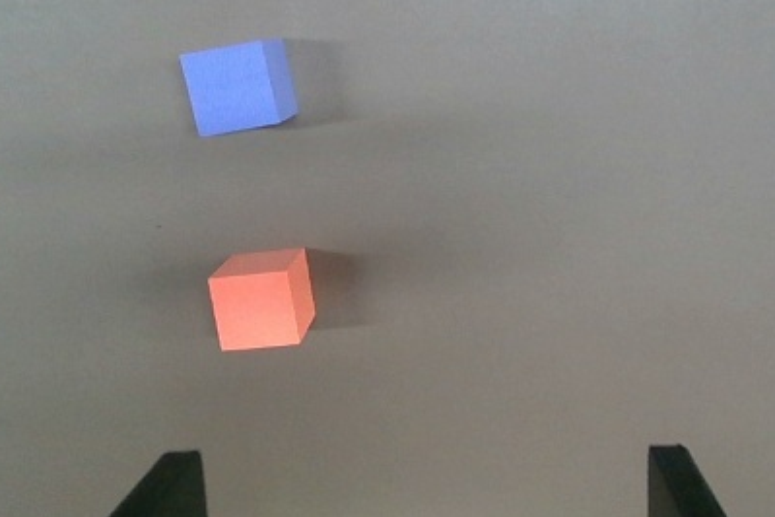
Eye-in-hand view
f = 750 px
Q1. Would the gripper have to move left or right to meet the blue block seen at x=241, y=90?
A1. left

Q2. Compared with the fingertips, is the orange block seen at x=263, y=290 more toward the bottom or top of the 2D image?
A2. Top.

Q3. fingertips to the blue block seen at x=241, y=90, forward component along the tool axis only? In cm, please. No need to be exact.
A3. Approximately 38 cm.

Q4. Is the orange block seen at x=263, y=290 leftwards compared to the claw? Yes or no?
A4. yes

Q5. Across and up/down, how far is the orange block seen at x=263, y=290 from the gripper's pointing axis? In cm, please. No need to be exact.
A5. 15 cm left; 7 cm down.

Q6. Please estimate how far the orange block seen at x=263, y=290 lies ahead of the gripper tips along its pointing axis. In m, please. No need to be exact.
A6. 0.41 m forward.

